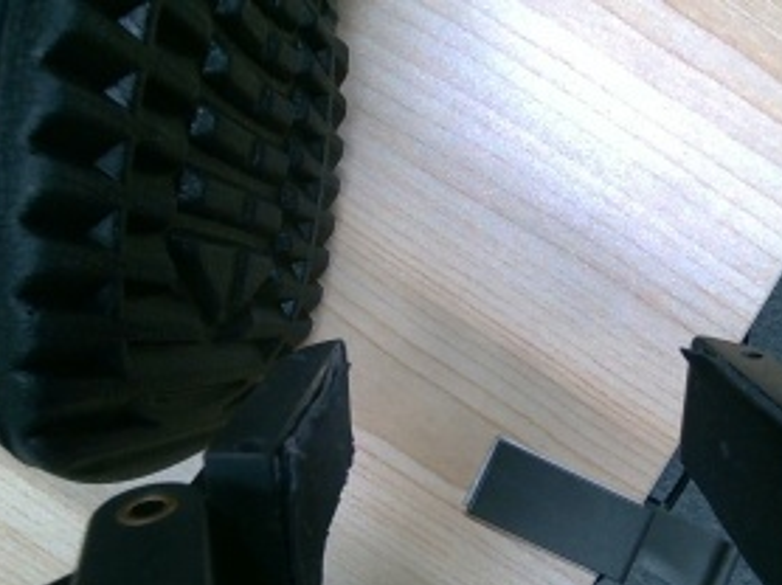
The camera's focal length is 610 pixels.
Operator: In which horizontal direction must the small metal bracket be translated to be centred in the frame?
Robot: left
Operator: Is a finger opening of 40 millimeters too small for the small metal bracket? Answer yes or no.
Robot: No
